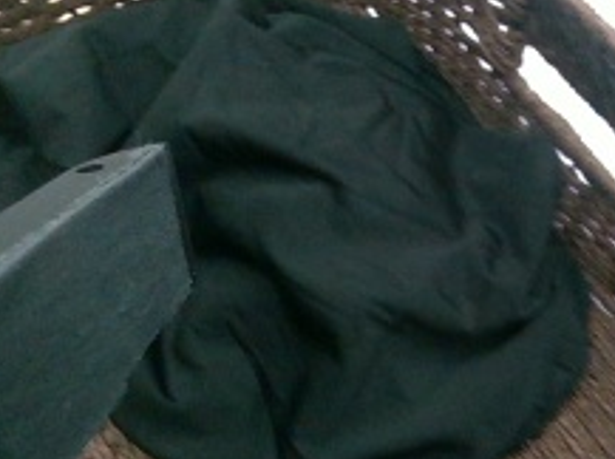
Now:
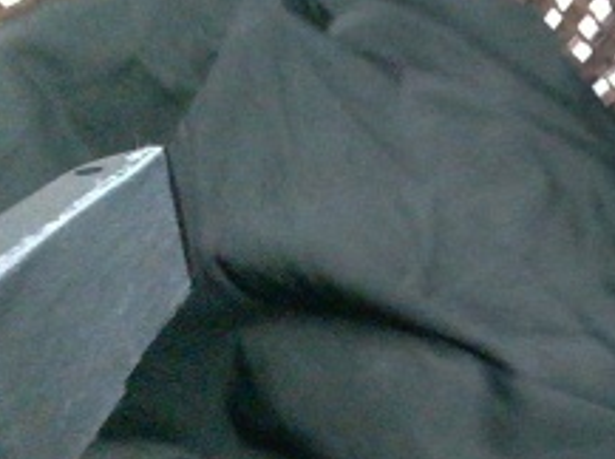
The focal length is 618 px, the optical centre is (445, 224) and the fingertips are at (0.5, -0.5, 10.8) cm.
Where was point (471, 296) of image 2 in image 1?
[326, 151]
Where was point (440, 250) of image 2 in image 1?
[313, 131]
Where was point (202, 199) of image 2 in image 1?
[181, 105]
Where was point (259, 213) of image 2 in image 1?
[212, 111]
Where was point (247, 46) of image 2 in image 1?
[215, 34]
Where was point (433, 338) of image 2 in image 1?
[303, 172]
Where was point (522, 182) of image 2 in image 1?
[369, 105]
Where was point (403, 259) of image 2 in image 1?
[290, 133]
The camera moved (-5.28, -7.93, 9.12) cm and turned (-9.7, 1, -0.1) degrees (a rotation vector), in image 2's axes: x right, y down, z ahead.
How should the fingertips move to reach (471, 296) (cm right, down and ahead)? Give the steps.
In image 1: (326, 151)
Lens distortion: small
Without the rotation = (326, 151) rotated by (9.7, -1, 0.1) degrees = (311, 41)
Shift in y = 41 − 296 = -255 px
Pixels from centre = 41 − 224 = -183 px
Depth = (focal length × move down − pixels from centre × move ahead) / shift = (618 × (-7.93) − (-183) × 9.12) / (-255) = (-4900.74 − (-1668.96)) / (-255) = -3231.78 / (-255) = 12.7 cm
Right of the camera = (x − centre x) × depth / focal length = (471 − 445) × 12.7 / 618 = 0.5 cm
Down from the camera = (y − centre y) × depth / focal length = (296 − 224) × 12.7 / 618 = 1.5 cm
Offset = (right, down, depth) − fingertips = (0.5, 1.5, 12.7) − (0.5, -0.5, 10.8) = (0.0, 2.0, 1.9) cm
Between the fingers? no
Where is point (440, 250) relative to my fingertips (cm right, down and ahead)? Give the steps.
In image 1: (313, 131)
Lens distortion: small
Without the rotation = (313, 131) rotated by (9.7, -1, 0.1) degrees = (296, 19)
Shift in y = 19 − 250 = -231 px
Pixels from centre = 19 − 224 = -205 px
Depth = (focal length × move down − pixels from centre × move ahead) / shift = (618 × (-7.93) − (-205) × 9.12) / (-231) = (-4900.74 − (-1869.6)) / (-231) = -3031.14 / (-231) = 13.1 cm
Right of the camera = (x − centre x) × depth / focal length = (440 − 445) × 13.1 / 618 = -0.1 cm
Down from the camera = (y − centre y) × depth / focal length = (250 − 224) × 13.1 / 618 = 0.6 cm
Offset = (right, down, depth) − fingertips = (-0.1, 0.6, 13.1) − (0.5, -0.5, 10.8) = (-0.6, 1.1, 2.3) cm
Between the fingers? no
